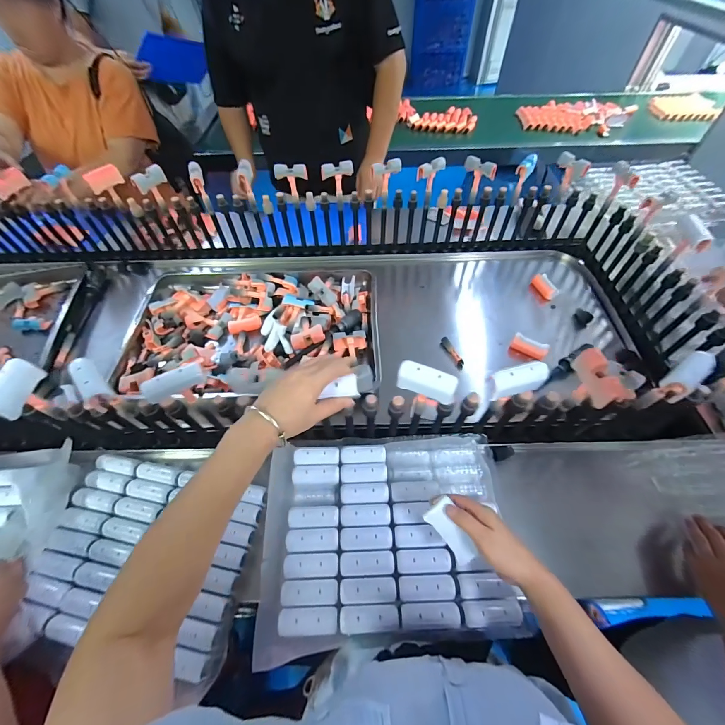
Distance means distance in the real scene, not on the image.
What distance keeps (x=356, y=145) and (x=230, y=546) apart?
114.4 cm

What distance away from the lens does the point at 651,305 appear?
73.6 centimetres

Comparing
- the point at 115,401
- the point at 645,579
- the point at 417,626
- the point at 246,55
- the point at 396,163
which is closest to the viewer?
the point at 417,626

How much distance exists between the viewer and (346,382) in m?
0.404

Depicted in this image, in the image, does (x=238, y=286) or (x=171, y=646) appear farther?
(x=238, y=286)

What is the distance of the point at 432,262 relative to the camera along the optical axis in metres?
1.046

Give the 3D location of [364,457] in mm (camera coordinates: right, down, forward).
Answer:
(4, 160, 553)

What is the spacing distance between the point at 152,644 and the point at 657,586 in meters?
0.714

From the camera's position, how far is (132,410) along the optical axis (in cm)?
51.2

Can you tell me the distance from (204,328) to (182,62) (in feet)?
4.660

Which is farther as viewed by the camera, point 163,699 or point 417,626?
point 417,626

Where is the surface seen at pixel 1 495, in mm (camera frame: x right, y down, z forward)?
(-559, 206, 510)

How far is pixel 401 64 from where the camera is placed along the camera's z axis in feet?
3.059

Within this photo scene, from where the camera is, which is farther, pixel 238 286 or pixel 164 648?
pixel 238 286

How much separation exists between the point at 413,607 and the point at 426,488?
0.156 metres

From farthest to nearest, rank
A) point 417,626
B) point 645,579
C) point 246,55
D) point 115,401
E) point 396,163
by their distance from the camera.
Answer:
point 246,55 > point 396,163 > point 645,579 > point 115,401 > point 417,626

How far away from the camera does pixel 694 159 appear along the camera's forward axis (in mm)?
1464

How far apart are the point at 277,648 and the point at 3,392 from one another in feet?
1.606

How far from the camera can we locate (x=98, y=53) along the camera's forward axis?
37.63 inches

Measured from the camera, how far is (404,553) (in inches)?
18.64

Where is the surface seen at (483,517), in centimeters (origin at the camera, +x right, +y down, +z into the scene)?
(14.7, 18.8, 39.9)

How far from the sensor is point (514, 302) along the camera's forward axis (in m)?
1.108

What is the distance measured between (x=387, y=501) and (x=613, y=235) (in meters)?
0.861
